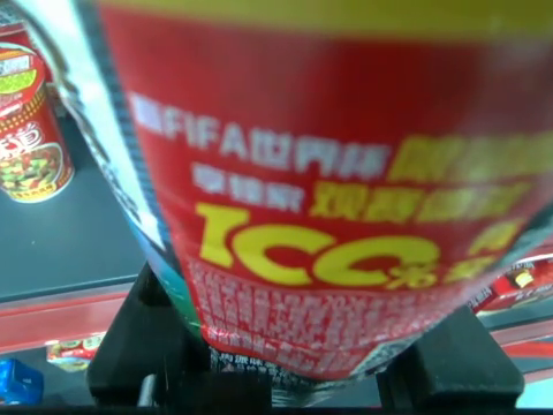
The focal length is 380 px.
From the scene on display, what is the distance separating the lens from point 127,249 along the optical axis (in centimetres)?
31.0

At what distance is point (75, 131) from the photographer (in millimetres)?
386

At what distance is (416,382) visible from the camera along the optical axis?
7.2cm

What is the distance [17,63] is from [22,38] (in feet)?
0.170

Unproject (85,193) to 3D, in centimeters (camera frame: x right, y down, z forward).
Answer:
(-17.8, -1.4, 34.2)

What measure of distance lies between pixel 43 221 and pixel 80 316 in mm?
94

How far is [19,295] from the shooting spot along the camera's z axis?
0.281 meters

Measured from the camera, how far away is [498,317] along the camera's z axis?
29.82 inches

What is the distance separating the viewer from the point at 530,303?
75.8 cm

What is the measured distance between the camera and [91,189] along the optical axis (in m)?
0.345

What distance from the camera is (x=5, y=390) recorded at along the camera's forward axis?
518 millimetres

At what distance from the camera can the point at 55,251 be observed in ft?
0.999

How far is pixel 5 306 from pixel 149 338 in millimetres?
279

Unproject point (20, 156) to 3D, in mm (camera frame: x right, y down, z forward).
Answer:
(-203, -41, 285)

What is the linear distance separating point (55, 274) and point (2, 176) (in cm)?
9.3

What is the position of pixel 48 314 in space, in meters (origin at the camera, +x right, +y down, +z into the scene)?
(-0.180, 0.084, 0.285)
